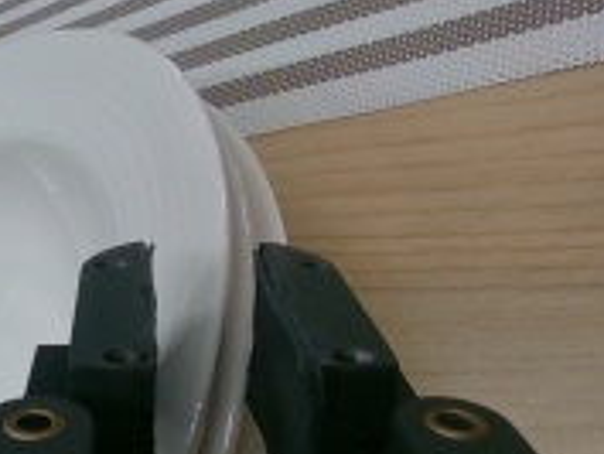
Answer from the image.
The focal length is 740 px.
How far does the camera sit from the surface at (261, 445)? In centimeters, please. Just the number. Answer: 9.3
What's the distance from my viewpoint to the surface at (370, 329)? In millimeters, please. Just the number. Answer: 83
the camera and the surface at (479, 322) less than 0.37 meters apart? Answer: Yes.
